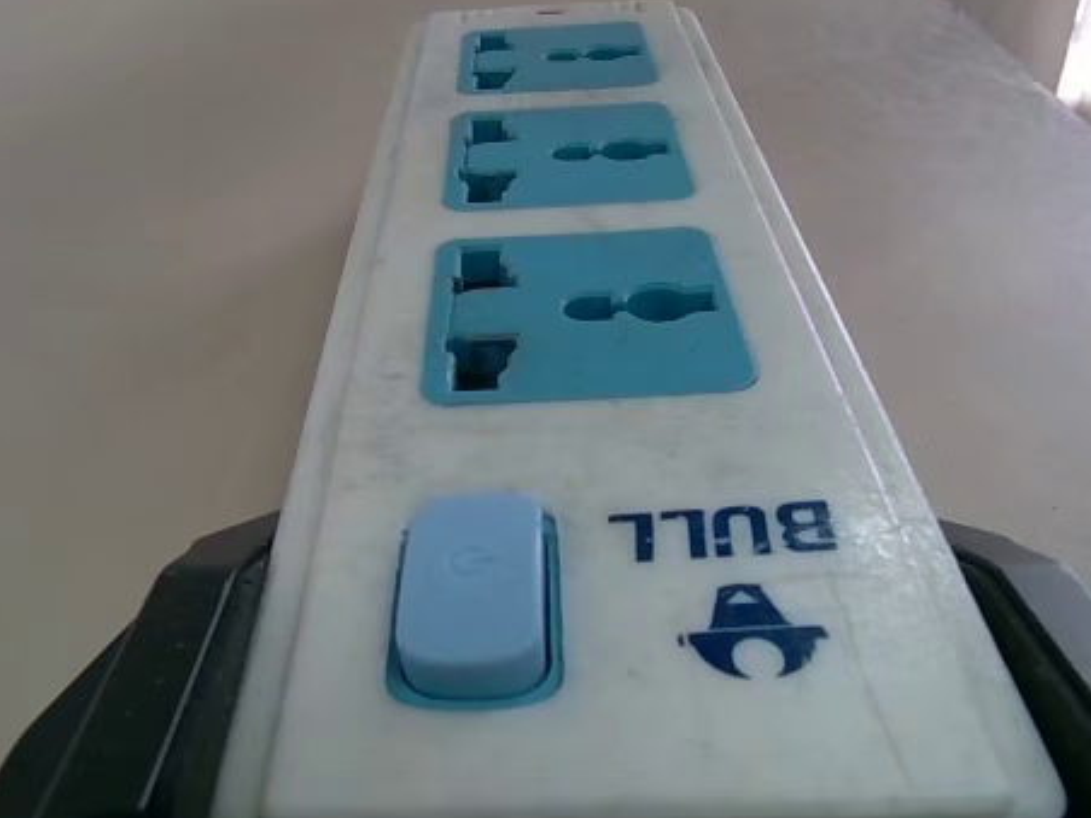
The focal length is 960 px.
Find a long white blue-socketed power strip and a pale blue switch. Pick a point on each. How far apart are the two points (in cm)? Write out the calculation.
Long white blue-socketed power strip: at (633, 715), depth ~ 6.4 cm
Pale blue switch: at (469, 630), depth ~ 6.6 cm
Offset in the image plane ~ 1.2 cm
Depth offset = 6.6 - 6.4 = 0.2 cm
Straight-line distance = sqrt(offset in the image plane**2 + depth offset**2) = sqrt(1.2**2 + 0.2**2) = 1.2 cm
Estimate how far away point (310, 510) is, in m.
0.082
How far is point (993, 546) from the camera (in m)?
0.081
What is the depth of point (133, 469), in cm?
14.2
